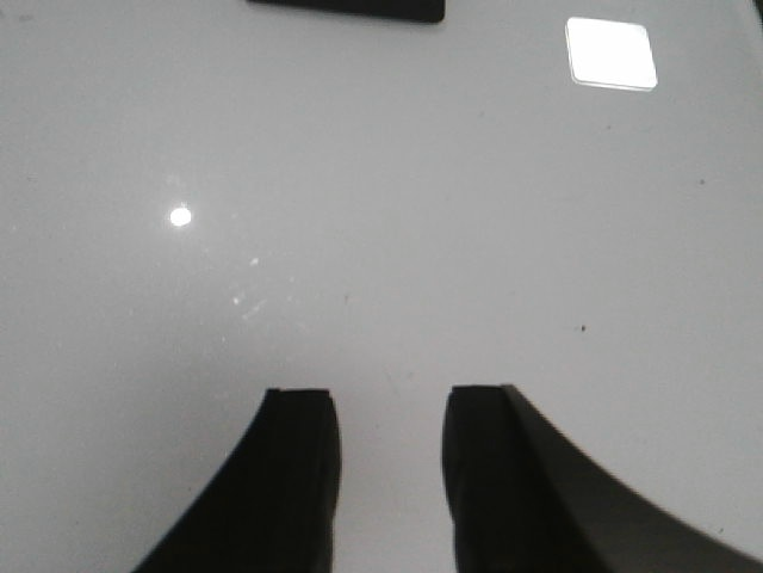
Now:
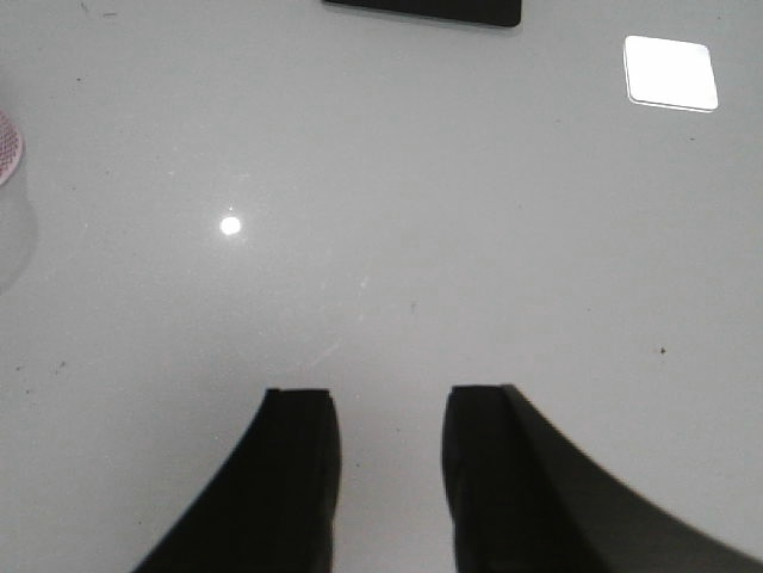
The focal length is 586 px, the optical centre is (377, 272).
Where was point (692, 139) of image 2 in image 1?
[632, 119]
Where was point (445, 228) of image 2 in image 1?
[389, 220]
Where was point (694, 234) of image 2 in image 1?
[636, 215]
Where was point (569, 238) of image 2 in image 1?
[514, 224]
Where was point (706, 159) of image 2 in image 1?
[647, 139]
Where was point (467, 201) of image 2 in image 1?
[412, 190]
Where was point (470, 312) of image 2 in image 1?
[417, 304]
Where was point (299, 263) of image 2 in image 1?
[240, 262]
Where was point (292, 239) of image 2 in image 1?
[231, 237]
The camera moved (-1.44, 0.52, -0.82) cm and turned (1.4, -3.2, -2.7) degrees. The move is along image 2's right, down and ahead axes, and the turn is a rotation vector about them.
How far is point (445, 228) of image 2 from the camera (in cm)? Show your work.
In image 1: (389, 220)
Lens distortion: small
Without the rotation = (389, 220) rotated by (-1.4, 3.2, 2.7) degrees = (424, 236)
Parallax in x = 424 − 445 = -21 px
Pixels from centre = 424 − 377 = 47 px
Depth = (focal length × move right − pixels from centre × move ahead) ÷ parallax = (586 × (-1.44) − 47 × (-0.82)) ÷ (-21) = (-843.84 − (-38.54)) ÷ (-21) = -805.3 ÷ (-21) = 38.3 cm
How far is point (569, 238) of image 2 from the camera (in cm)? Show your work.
In image 1: (514, 224)
Lens distortion: small
Without the rotation = (514, 224) rotated by (-1.4, 3.2, 2.7) degrees = (551, 245)
Parallax in x = 551 − 569 = -18 px
Pixels from centre = 551 − 377 = 174 px
Depth = (focal length × move right − pixels from centre × move ahead) ÷ parallax = (586 × (-1.44) − 174 × (-0.82)) ÷ (-18) = (-843.84 − (-142.68)) ÷ (-18) = -701.16 ÷ (-18) = 39.0 cm
